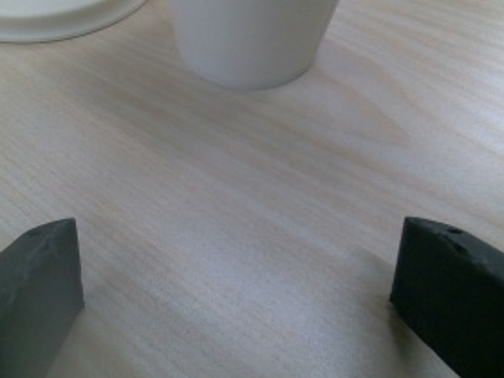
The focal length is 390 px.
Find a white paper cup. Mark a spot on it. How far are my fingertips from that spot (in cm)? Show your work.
Where the fingertips would meet: pixel (234, 239), depth ≈ 11.2 cm
White paper cup: pixel (248, 40), depth ≈ 12.3 cm
Forward = object depth - fingertip depth = 12.3 - 11.2 = 1.1 cm
Right of the fingertips ≈ 0.5 cm
Down from the fingertips ≈ -6.2 cm
Straight-line distance = sqrt(forward^2 + right^2 + down^2) = sqrt(1.1^2 + 0.5^2 + (-6.2)^2) = 6.3 cm
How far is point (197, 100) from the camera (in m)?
0.137
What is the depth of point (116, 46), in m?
0.151
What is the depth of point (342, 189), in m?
0.120
